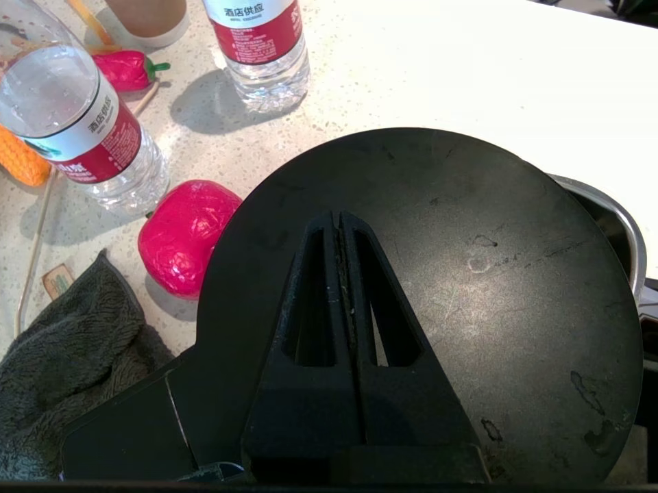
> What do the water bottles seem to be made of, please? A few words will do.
Clear, see-through plastic
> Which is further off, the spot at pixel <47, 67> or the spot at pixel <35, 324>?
The spot at pixel <35, 324>.
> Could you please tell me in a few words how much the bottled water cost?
Sorry, the photo can't show that.
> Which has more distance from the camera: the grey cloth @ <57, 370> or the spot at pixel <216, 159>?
The spot at pixel <216, 159>.
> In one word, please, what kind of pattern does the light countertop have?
Speckled
